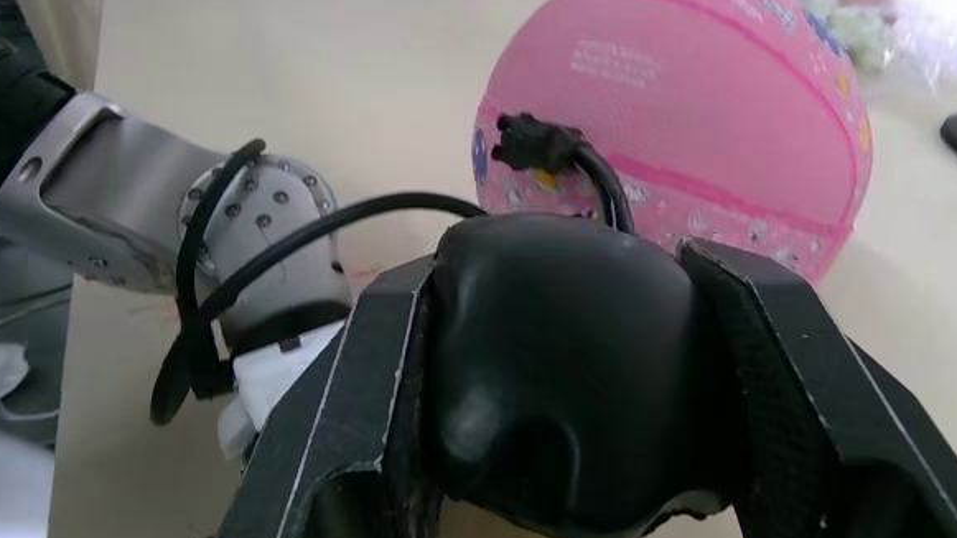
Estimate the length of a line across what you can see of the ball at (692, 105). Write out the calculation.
True size ≈ 15.7 cm
Opposite edges: (496, 64), (870, 143)
Size in pixels = √((870 - 496)² + (143 - 64)²) = 382 px
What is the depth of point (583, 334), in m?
0.069
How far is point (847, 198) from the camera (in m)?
0.250
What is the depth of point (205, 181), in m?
0.248
